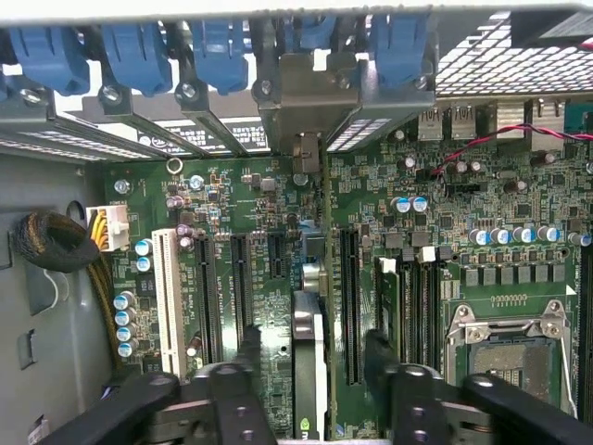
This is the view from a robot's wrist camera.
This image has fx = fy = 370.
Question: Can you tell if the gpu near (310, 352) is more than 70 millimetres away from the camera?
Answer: yep

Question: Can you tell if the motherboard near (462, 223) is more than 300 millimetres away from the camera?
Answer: nope

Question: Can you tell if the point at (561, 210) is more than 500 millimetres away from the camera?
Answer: nope

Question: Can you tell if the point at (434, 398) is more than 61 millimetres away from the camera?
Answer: yep

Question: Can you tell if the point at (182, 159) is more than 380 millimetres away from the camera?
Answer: nope

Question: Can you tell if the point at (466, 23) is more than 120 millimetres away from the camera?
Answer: nope

